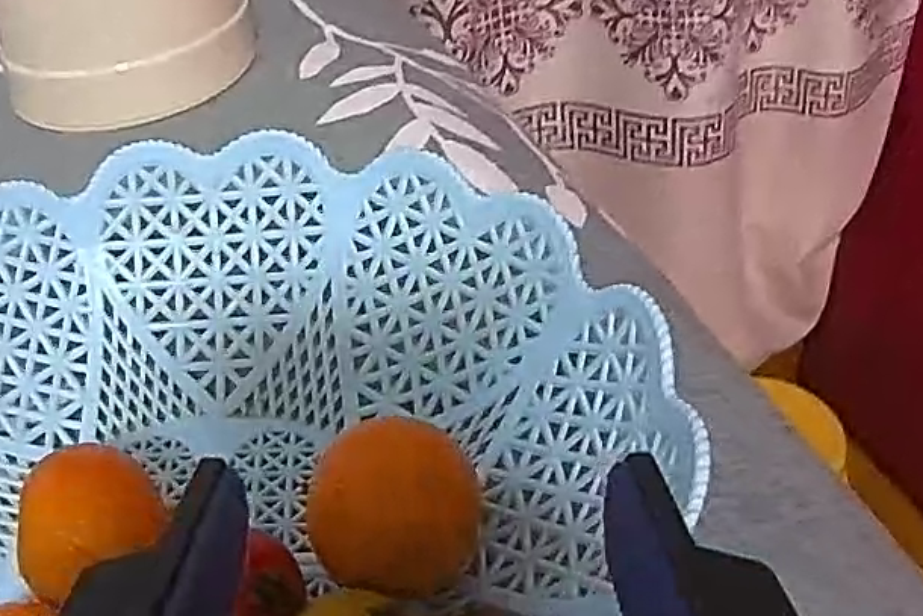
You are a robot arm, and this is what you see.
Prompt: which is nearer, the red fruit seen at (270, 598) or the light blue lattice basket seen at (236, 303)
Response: It's the red fruit.

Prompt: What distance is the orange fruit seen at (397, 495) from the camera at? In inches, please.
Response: Maybe 7.1 in.

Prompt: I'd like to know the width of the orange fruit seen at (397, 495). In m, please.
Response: It's about 0.035 m across.

